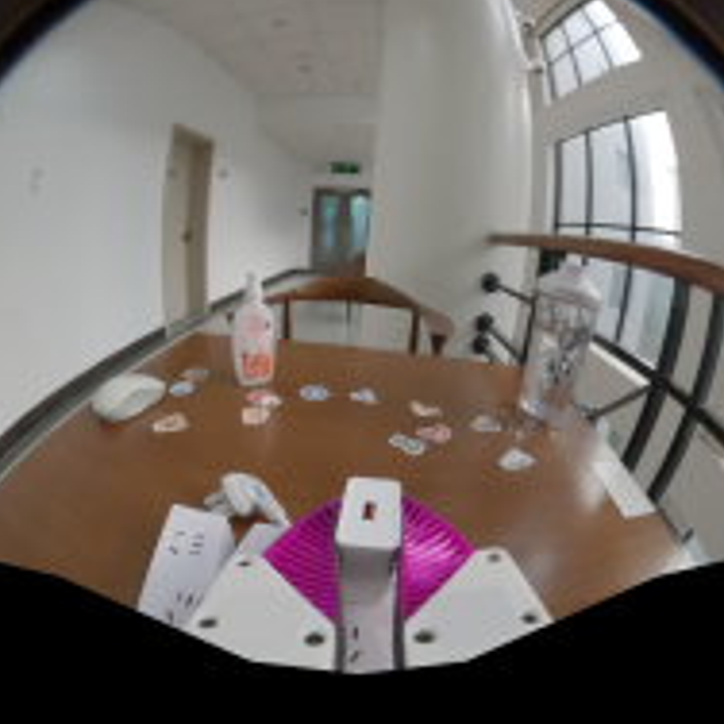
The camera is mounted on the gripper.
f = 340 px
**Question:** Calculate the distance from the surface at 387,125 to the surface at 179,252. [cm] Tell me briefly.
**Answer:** The surface at 387,125 and the surface at 179,252 sit about 264.4 centimeters from each other.

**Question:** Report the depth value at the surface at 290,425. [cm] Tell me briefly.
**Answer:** The surface at 290,425 sits 35.9 centimeters from the camera.

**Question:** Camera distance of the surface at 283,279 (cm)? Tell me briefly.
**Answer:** In camera coordinates, the surface at 283,279 has a depth of 610.6 centimeters.

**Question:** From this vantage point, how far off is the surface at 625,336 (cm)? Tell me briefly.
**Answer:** From the lens, the surface at 625,336 is about 376.0 centimeters away.

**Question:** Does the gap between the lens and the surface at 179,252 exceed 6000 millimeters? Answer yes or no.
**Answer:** no

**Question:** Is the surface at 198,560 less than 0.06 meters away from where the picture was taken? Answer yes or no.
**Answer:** no

